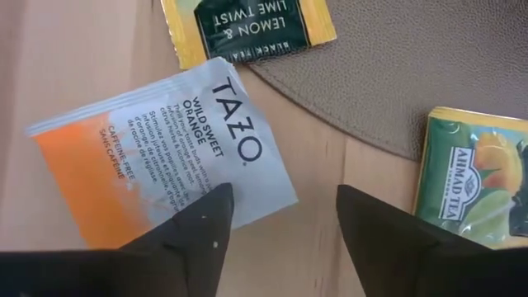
### In a per-half count of items, which half's total, left or right, does the yellow-green packet near (474,178) not add to?
Left

### If this photo were turned upside down, would the orange-and-white tea packet near (165,157) show up to the left or right of the yellow-green packet near (474,178)?
Right

### From the wrist camera's view, if the gripper slides left, is it moving toward or away from the orange-and-white tea packet near (165,157)?
Toward

